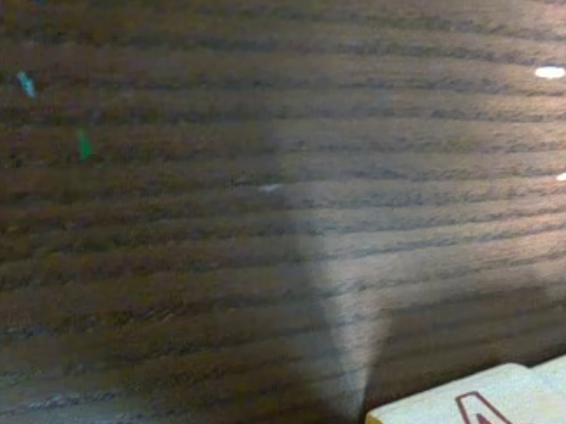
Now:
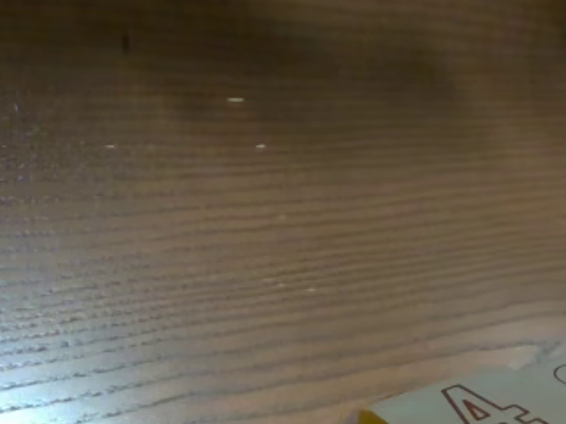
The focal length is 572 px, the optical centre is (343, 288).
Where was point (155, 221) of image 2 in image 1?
[336, 338]
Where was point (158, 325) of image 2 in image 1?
out of view
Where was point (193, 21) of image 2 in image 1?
out of view
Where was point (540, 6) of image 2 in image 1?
out of view
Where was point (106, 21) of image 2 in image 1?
out of view
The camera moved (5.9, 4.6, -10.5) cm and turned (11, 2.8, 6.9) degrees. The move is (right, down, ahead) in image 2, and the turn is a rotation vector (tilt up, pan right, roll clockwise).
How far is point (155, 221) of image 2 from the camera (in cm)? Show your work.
Match in image 1: (336, 338)
Lens distortion: small
Corrected for the turn = (336, 338) rotated by (-11, -2.8, -6.9) degrees = (320, 454)
Shift in y = 454 − 221 = 233 px
Pixels from centre = 454 − 288 = 166 px
Depth = (focal length × move down − pixels from centre × move ahead) / shift = (572 × 4.6 − 166 × (-10.5)) / 233 = (2631.2 − (-1743)) / 233 = 4374.2 / 233 = 18.8 cm
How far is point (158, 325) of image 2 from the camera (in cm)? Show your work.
Match in image 1: out of view, so can't triangulate
Depth by eye ≈ 19.5 cm
